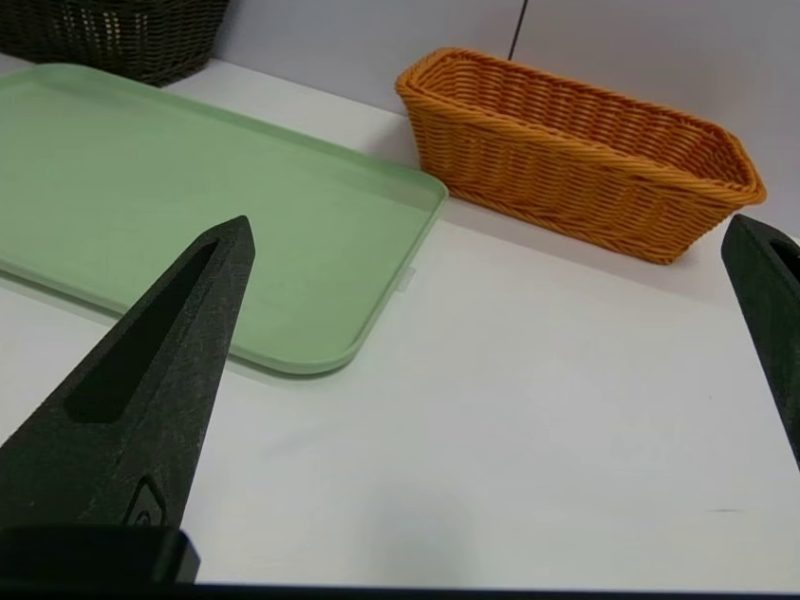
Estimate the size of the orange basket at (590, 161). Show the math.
Physical span: about 25.5 cm
Edge pixels: (408, 110), (738, 208)
Span in pixels = sqrt((738 - 408)^2 + (208 - 110)^2) = 344 px
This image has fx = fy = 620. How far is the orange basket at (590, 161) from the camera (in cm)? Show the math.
Depth = focal length * physical span / span in pixels = 620 * 25.5 / 344 = 46.0 cm
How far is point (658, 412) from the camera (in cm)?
35.0
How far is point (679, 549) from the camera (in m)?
0.27
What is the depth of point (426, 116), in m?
0.47
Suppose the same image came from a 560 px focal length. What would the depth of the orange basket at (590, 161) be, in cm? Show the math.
Depth = focal length * physical span / span in pixels = 560 * 25.5 / 344 = 41.5 cm
